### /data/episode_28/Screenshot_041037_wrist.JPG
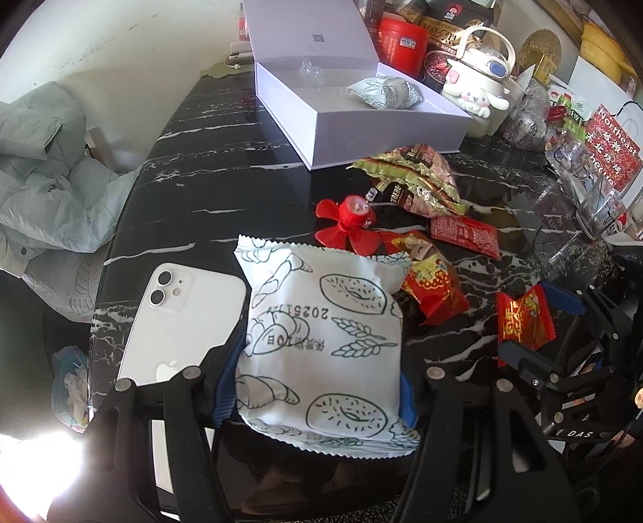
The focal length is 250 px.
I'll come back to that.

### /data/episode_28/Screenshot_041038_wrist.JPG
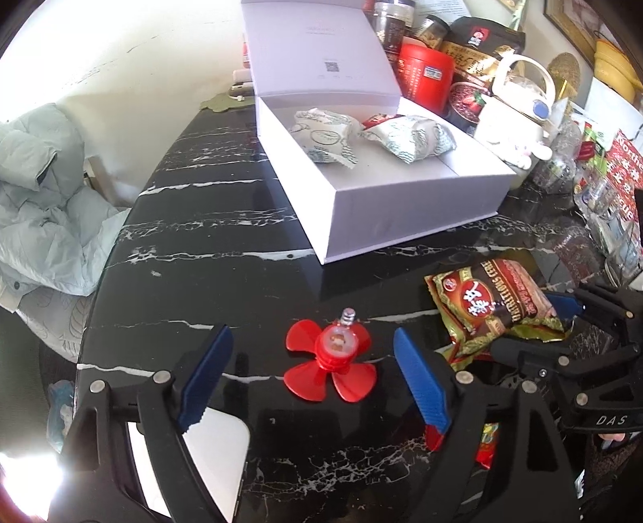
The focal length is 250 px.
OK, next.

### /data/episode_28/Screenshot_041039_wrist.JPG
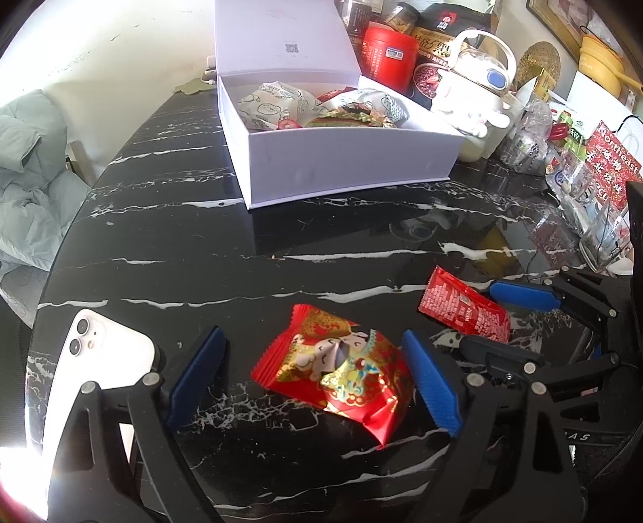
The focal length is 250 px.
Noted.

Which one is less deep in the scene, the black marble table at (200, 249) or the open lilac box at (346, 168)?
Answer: black marble table
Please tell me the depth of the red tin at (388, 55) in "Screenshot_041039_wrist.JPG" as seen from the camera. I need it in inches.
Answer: 11.7
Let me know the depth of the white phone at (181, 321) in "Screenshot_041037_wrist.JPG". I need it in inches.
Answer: 5.1
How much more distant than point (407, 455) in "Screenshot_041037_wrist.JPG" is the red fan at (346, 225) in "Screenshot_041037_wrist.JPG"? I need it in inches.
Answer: 2.4
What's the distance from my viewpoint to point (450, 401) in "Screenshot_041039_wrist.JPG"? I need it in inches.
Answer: 2.5
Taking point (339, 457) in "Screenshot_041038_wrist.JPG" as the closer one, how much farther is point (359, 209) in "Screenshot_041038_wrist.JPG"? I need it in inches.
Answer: 1.9
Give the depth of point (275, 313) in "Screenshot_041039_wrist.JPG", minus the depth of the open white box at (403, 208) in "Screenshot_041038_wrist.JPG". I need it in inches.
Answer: -1.2
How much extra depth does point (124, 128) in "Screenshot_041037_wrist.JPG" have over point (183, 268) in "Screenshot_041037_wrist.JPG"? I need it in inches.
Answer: 14.1
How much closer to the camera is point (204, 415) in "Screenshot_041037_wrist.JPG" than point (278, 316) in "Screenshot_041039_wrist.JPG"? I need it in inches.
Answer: 2.8
